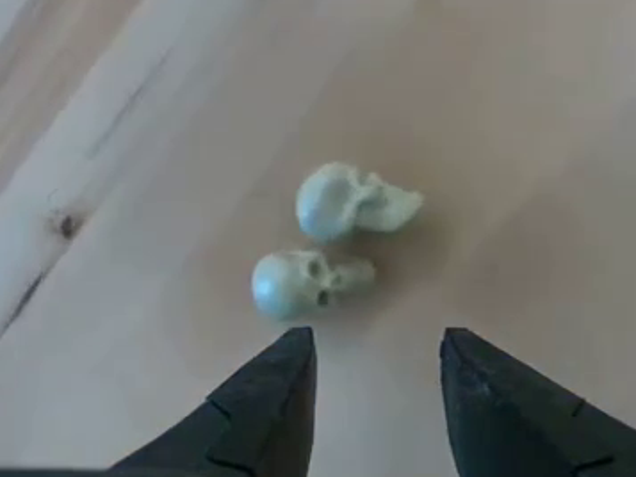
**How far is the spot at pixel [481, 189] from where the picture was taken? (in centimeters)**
11.7 centimeters

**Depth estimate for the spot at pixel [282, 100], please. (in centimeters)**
12.1 centimeters

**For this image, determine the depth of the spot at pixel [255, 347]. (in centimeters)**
13.1 centimeters

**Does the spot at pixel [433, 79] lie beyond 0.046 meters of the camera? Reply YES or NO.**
YES

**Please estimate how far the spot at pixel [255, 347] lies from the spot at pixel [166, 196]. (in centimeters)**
3.9 centimeters

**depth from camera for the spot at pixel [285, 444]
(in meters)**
0.070 meters

